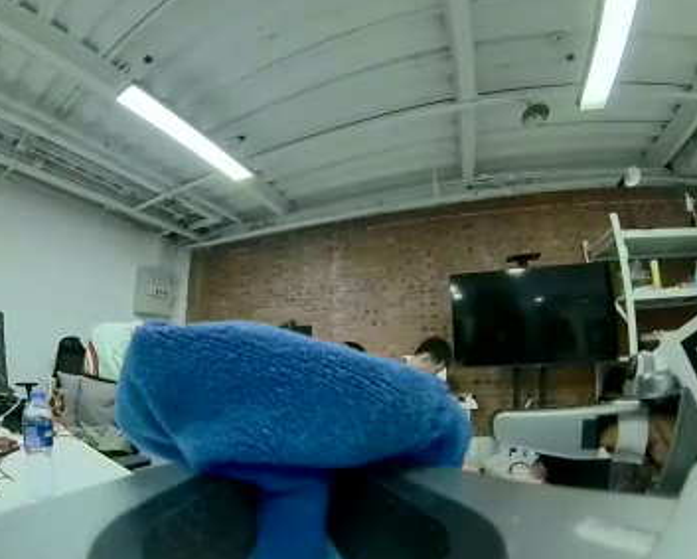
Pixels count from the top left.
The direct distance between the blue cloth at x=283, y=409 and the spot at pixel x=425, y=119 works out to 9.0 ft.
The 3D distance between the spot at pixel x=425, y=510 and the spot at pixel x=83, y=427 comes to 6.4 ft.
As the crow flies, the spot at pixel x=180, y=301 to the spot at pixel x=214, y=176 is 6.5 ft.
